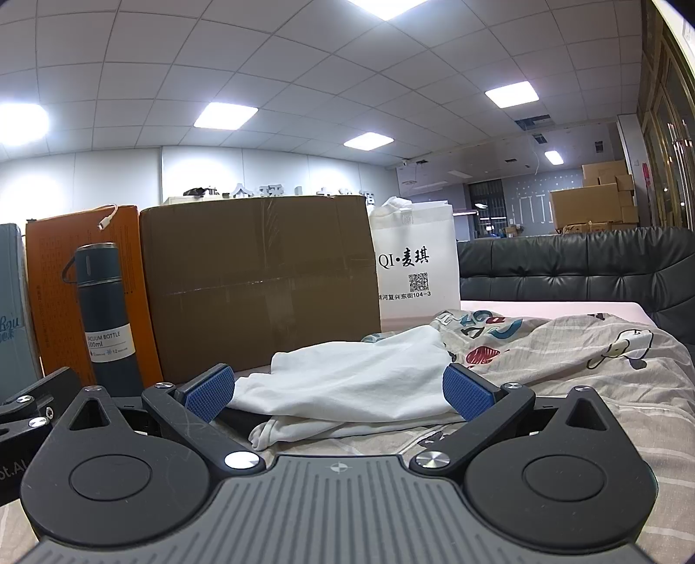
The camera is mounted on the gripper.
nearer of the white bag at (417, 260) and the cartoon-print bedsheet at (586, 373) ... The cartoon-print bedsheet
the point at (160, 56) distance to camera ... 1.73 m
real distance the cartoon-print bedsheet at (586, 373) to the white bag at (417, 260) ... 0.49 m
